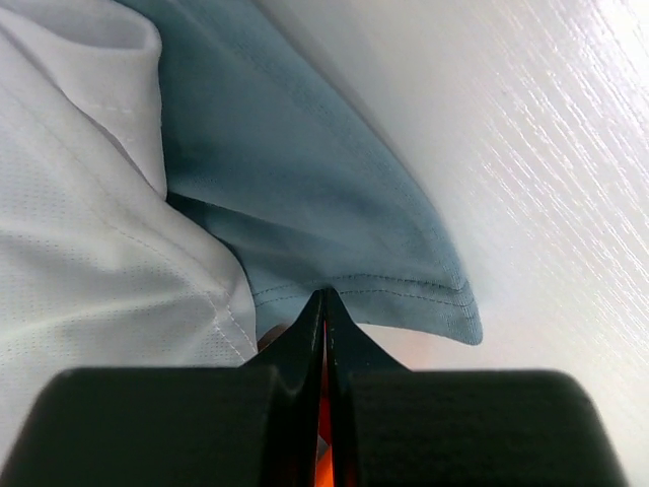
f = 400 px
Prompt: please estimate depth for point (377, 226)
(Unit: metres) Leave out the unit.
Response: 0.111

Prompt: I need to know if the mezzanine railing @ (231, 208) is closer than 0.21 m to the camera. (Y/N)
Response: not in the image

Prompt: Do you have the blue-grey t-shirt in sight? (Y/N)
Response: Y

Prompt: Tell me which of point (287, 299) and point (106, 324) is more distant from the lens.
Response: point (287, 299)

